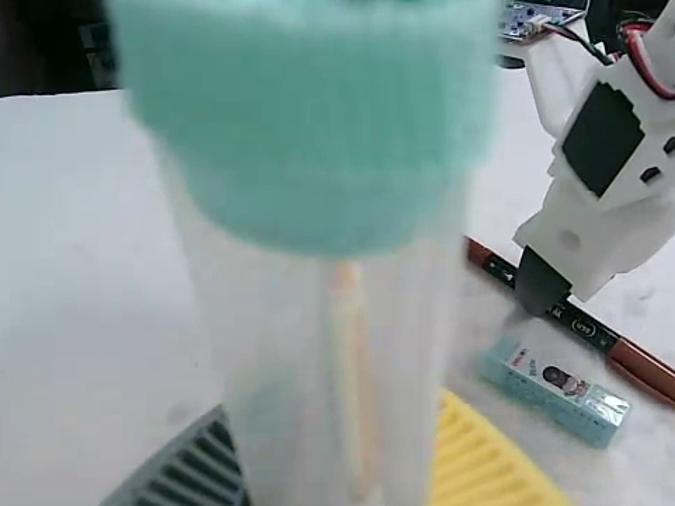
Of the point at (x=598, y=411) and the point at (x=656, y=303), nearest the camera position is the point at (x=598, y=411).
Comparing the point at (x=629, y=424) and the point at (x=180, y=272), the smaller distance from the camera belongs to the point at (x=629, y=424).
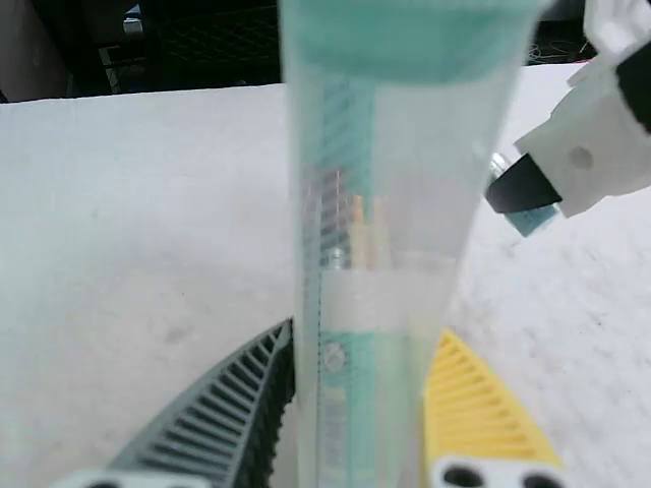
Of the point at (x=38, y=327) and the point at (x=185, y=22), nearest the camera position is the point at (x=38, y=327).
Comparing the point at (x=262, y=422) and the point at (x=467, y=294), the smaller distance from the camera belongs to the point at (x=262, y=422).
